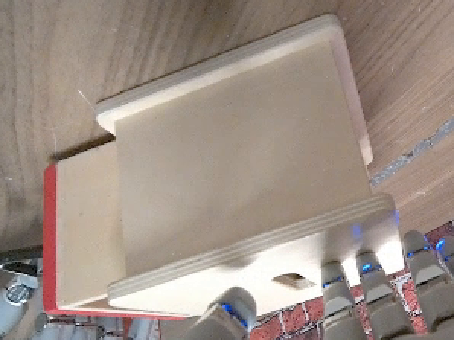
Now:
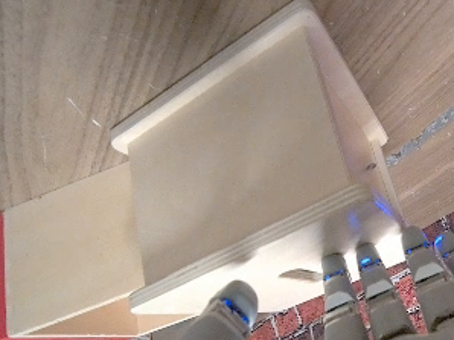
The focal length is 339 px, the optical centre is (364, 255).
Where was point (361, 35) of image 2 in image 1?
[375, 32]
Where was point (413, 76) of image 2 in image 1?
[428, 75]
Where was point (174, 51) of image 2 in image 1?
[184, 44]
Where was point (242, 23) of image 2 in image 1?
[254, 17]
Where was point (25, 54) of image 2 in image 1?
[35, 44]
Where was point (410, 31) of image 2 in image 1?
[426, 27]
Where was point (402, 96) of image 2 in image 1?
[416, 95]
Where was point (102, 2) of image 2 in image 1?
out of view
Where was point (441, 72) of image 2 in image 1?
out of view
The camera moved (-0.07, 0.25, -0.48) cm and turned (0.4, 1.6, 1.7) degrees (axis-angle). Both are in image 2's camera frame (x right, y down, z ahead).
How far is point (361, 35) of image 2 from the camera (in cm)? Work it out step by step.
Match in image 1: (375, 32)
Lens distortion: small, but non-square pixels can throw off triangulation
Estimated depth ~ 19.6 cm
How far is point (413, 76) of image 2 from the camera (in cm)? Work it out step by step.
Match in image 1: (428, 75)
Lens distortion: small, but non-square pixels can throw off triangulation
Estimated depth ~ 23.9 cm
